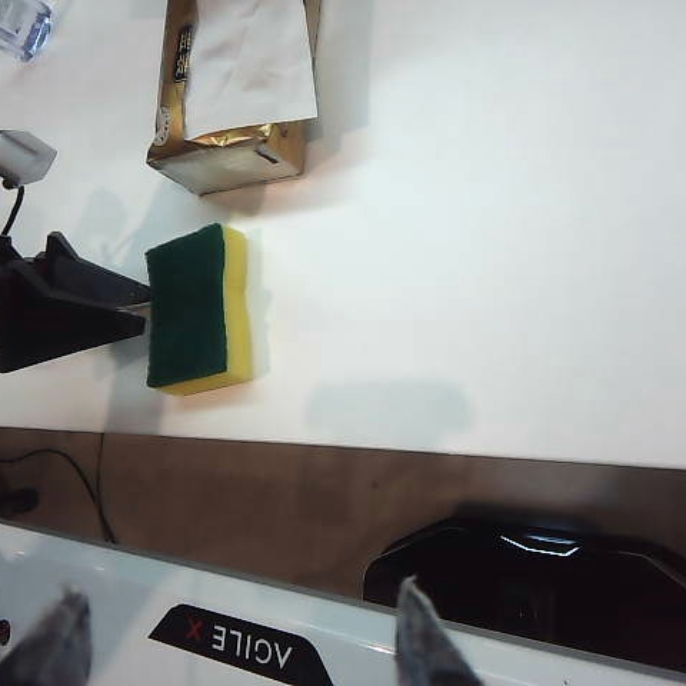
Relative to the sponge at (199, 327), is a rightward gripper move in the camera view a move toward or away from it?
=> Away from.
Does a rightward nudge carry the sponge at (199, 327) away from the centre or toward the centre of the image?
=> Toward the centre.
